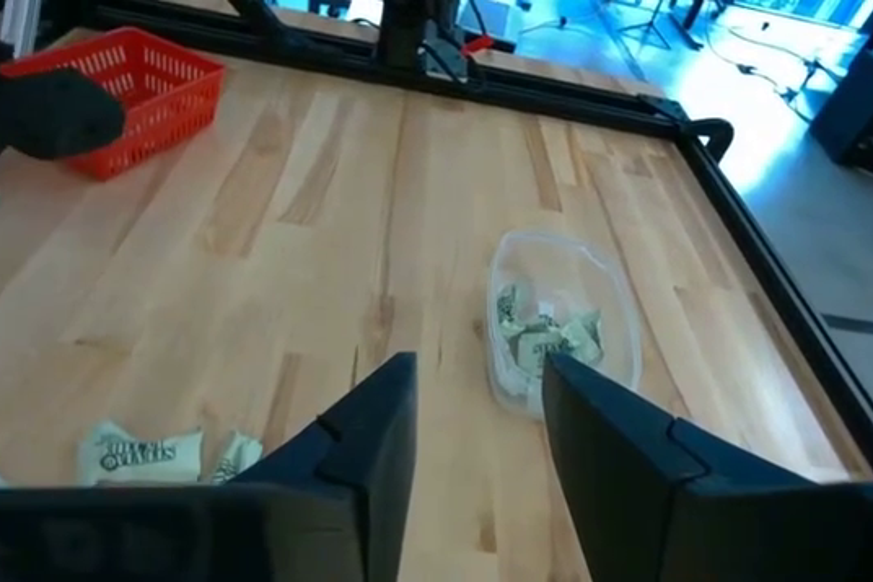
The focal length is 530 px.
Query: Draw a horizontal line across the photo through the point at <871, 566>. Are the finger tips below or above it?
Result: Above.
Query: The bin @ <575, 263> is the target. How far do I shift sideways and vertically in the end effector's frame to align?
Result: Right 10.4 centimetres, then down 8.2 centimetres.
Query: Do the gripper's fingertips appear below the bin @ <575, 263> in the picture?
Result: Yes.
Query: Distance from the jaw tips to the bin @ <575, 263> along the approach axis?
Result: 33.9 centimetres.
